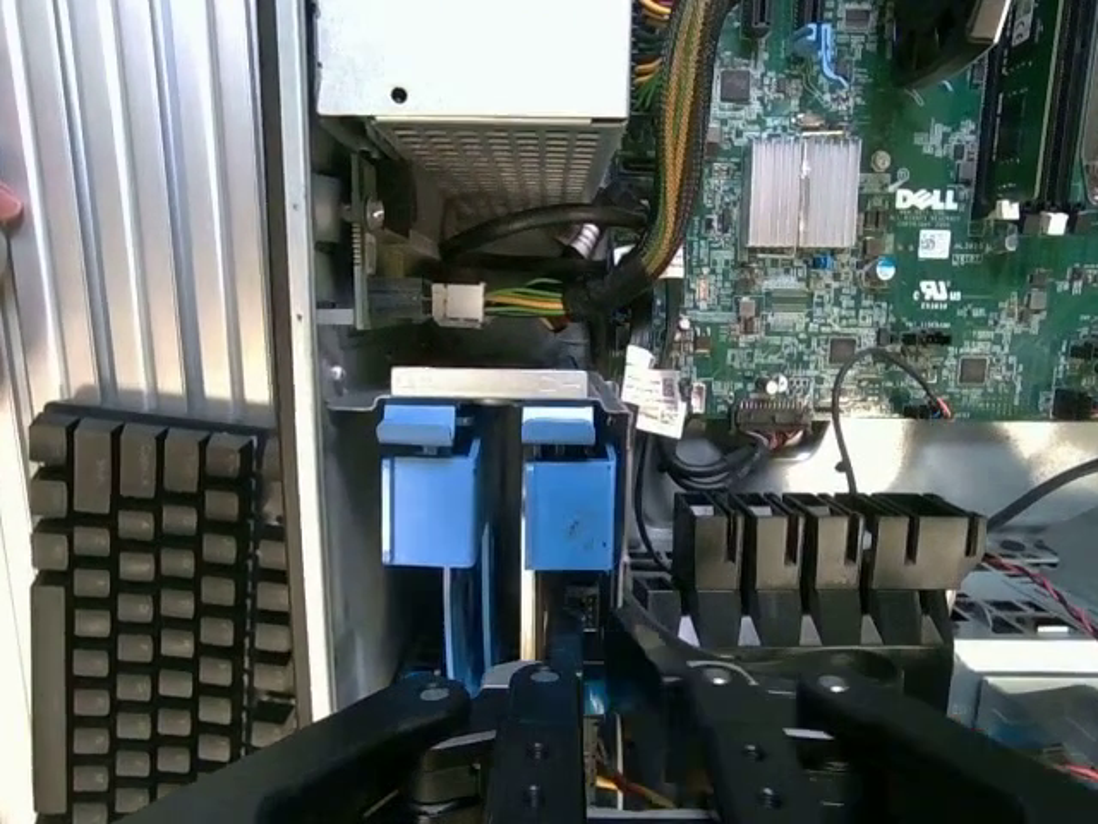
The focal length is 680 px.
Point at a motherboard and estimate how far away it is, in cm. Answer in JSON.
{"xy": [982, 292], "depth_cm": 28.6}
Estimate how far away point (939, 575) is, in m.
0.227
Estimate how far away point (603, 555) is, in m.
0.159
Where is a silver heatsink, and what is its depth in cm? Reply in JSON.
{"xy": [802, 179], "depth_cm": 27.1}
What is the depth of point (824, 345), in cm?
29.0
